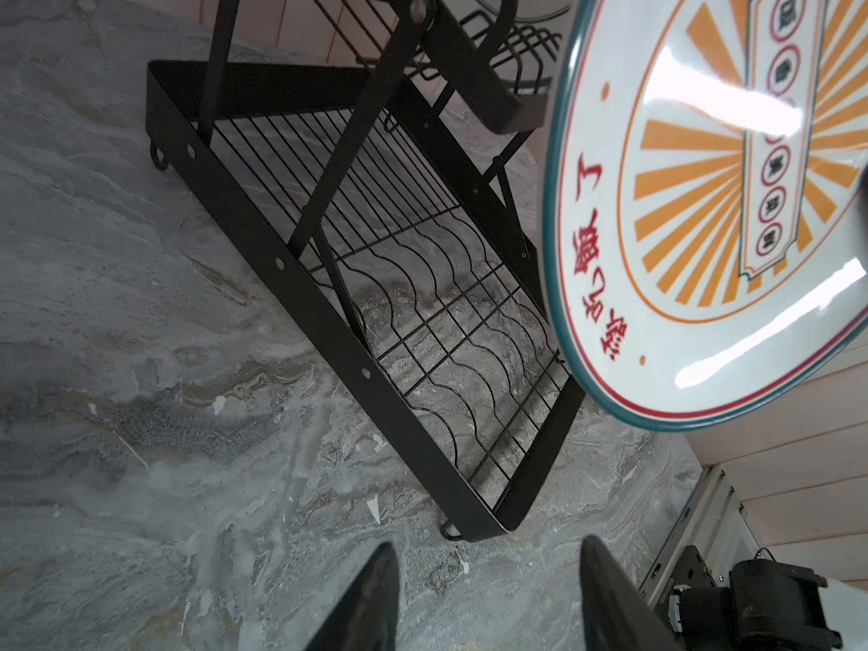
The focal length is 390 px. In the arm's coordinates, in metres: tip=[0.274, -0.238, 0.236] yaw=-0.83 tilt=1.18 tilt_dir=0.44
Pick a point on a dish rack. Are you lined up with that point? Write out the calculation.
Dish rack: pixel (328, 169)
Spot straight below the gripper: (268, 609)
Gap right in the picture ≈ -0.058 m (as if seen from straight overhead; perspective puts the point's pixel right of the landing spot)
Gap up in the picture ≈ 0.193 m
Picture right, in the arm's axes = (cos(yaw), sin(yaw)) = (cos(-0.83), sin(-0.83)) = (0.675, -0.738)
Picture up, in the arm's axes = (-sin(yaw), cos(yaw)) = (0.738, 0.675)
Move = gap right × picture right + gap up × picture up = -0.058 × (0.675, -0.738) + 0.193 × (0.738, 0.675) = (0.103, 0.173) m
Target = tip + move = (0.274, -0.238) + (0.103, 0.173) = (0.377, -0.065) m
Length of the move = √(0.103² + 0.173²) = 0.201 m
Lined up (within 0.02 m)? 0.201 ≥ 0.02, so no
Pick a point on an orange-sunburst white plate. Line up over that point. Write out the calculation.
Orange-sunburst white plate: pixel (735, 89)
Spot straight below the gripper: (268, 609)
Gap right in the picture ≈ 0.032 m
Gap up in the picture ≈ 0.113 m
Picture right, in the arm's axes = (cos(yaw), sin(yaw)) = (cos(-0.83), sin(-0.83)) = (0.675, -0.738)
Picture up, in the arm's axes = (-sin(yaw), cos(yaw)) = (0.738, 0.675)
Move = gap right × picture right + gap up × picture up = 0.032 × (0.675, -0.738) + 0.113 × (0.738, 0.675) = (0.105, 0.053) m
Target = tip + move = (0.274, -0.238) + (0.105, 0.053) = (0.379, -0.185) m
Length of the move = √(0.105² + 0.053²) = 0.118 m
Lined up before the move (within 0.02 m)? 0.118 ≥ 0.02, so no
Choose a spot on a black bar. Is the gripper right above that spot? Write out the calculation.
Black bar: pixel (215, 87)
Spot straight below the gripper: (268, 609)
Gap right in the picture ≈ -0.129 m
Gap up in the picture ≈ 0.247 m
Picture right, in the arm's axes = (cos(yaw), sin(yaw)) = (cos(-0.83), sin(-0.83)) = (0.675, -0.738)
Picture up, in the arm's axes = (-sin(yaw), cos(yaw)) = (0.738, 0.675)
Move = gap right × picture right + gap up × picture up = -0.129 × (0.675, -0.738) + 0.247 × (0.738, 0.675) = (0.095, 0.262) m
Target = tip + move = (0.274, -0.238) + (0.095, 0.262) = (0.369, 0.024) m
Length of the move = √(0.095² + 0.262²) = 0.279 m
Lined up (within 0.02 m)? 0.279 ≥ 0.02, so no
